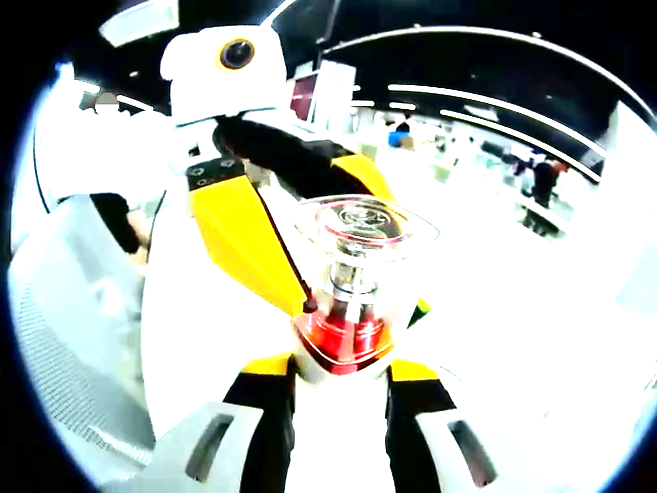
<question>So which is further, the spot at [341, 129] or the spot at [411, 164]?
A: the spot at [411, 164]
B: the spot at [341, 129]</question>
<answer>B</answer>
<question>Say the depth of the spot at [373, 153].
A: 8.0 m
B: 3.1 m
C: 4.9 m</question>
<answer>B</answer>
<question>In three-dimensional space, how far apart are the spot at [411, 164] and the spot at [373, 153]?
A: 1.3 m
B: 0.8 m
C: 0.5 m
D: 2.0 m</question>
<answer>B</answer>
